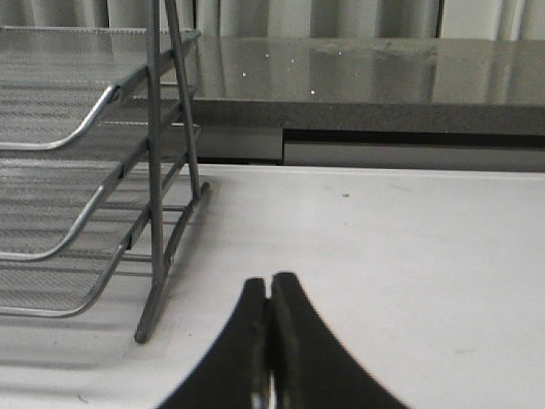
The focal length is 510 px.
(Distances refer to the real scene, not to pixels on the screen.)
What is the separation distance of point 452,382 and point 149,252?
0.277m

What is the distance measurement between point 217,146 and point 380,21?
0.652 metres

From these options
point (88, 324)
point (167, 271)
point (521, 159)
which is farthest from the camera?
point (521, 159)

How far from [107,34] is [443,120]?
43.9cm

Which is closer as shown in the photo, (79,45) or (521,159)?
(79,45)

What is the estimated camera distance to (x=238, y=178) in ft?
2.182

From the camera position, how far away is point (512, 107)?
642mm

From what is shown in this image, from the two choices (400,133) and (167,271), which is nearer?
(167,271)

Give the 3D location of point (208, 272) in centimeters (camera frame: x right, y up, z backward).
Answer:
(-5.9, -6.3, -47.5)

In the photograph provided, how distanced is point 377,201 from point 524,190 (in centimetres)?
19.1

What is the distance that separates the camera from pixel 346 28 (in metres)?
1.196

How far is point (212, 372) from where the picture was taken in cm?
7.6

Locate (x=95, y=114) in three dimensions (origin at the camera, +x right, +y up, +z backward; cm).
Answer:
(-11.5, 5.8, -32.5)

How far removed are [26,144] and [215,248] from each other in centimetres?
23.4

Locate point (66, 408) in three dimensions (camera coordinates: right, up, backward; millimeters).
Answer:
(-133, -131, -337)

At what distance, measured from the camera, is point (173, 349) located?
0.385 metres

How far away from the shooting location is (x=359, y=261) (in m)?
0.495

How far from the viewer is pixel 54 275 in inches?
17.97

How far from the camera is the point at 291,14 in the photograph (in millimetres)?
1173

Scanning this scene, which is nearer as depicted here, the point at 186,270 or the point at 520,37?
the point at 186,270

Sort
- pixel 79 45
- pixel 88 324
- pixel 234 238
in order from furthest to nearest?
pixel 79 45 → pixel 234 238 → pixel 88 324

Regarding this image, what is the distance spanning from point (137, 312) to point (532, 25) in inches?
43.14

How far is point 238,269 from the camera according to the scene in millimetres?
481
